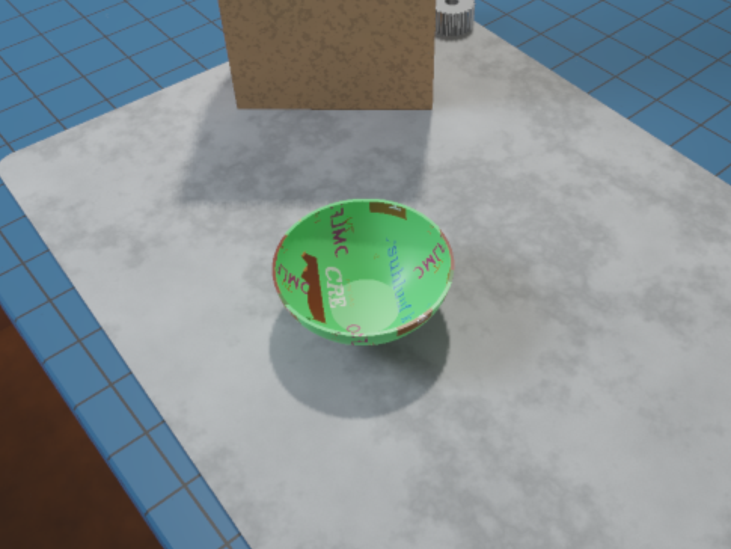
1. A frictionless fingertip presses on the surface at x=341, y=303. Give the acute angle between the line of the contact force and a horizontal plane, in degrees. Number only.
90
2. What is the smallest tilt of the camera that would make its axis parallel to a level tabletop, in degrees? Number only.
49
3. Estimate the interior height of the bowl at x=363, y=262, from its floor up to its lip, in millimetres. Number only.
40
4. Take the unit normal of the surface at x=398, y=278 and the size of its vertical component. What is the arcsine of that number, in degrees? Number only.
50
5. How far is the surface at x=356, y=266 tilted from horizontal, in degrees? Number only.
40
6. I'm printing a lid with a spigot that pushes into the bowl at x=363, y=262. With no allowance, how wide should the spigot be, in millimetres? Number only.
100
